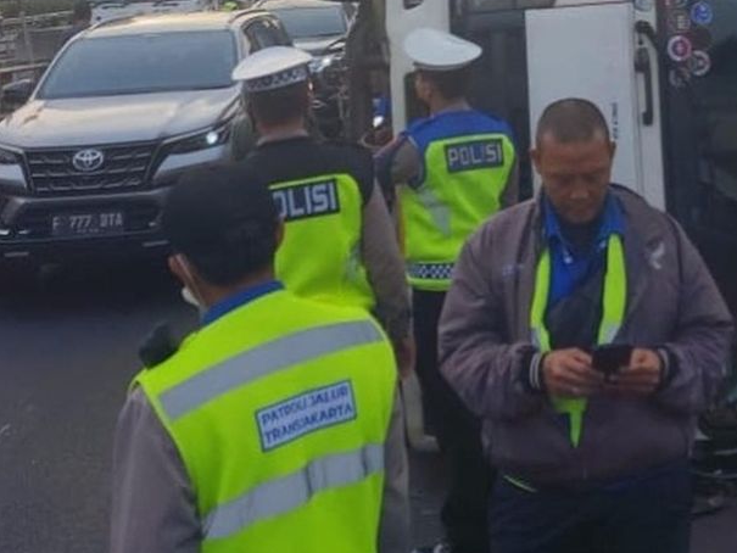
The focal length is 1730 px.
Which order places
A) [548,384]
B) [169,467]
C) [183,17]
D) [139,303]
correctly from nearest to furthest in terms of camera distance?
[169,467] < [548,384] < [139,303] < [183,17]

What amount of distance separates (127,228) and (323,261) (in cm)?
646

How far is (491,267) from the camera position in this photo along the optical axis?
369 centimetres

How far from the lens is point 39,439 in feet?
26.3

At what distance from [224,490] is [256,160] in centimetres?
210

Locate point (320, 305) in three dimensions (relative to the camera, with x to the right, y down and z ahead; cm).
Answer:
(-8, 5, 289)

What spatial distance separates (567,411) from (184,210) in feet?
3.64

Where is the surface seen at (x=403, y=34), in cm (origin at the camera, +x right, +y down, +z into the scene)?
(13, -89, 632)

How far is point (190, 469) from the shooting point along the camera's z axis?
2.64 metres

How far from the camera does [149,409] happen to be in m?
2.64

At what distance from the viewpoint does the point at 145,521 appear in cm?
264

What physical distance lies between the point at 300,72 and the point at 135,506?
2273mm

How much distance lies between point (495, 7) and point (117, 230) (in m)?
5.39

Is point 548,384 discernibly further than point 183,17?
No

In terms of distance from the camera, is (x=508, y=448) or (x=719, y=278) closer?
(x=508, y=448)

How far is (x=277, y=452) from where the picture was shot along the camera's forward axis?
2685 millimetres

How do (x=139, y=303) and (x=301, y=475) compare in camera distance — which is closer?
(x=301, y=475)

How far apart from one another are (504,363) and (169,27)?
10.1 m

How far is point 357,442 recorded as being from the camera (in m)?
2.82

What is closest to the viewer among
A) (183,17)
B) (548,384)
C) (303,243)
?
(548,384)

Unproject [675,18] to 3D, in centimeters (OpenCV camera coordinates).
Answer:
(109, -91, 604)

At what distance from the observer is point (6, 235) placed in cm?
1130

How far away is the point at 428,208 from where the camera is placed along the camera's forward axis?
18.6 ft
